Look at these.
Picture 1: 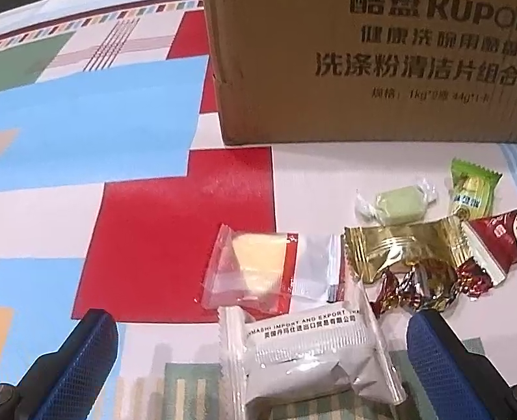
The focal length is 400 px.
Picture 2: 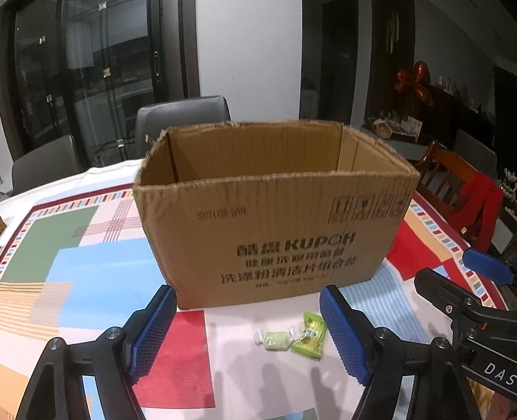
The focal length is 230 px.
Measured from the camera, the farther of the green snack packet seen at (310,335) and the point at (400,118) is the point at (400,118).
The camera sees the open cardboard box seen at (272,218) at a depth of 15.4 centimeters.
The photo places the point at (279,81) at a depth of 115.6 centimeters.
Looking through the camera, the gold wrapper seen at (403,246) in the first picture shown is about 16.8 centimeters away.
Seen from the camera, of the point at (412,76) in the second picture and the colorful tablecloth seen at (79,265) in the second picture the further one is the point at (412,76) in the second picture.
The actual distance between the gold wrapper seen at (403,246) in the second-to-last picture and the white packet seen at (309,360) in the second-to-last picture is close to 7.5 centimeters.
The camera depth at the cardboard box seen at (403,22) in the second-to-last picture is 16.3 centimeters.
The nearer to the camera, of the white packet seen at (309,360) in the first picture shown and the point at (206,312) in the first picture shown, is the white packet seen at (309,360) in the first picture shown.
